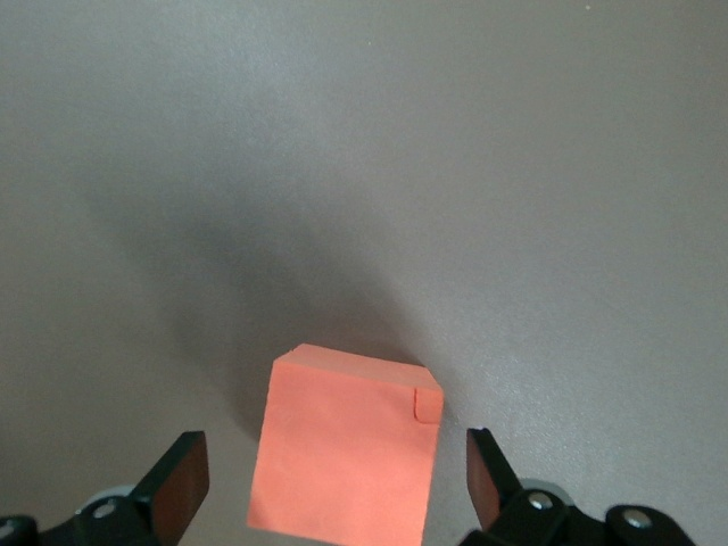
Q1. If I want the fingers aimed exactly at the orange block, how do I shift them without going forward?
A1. 0.1 inches to the right and 0.4 inches down

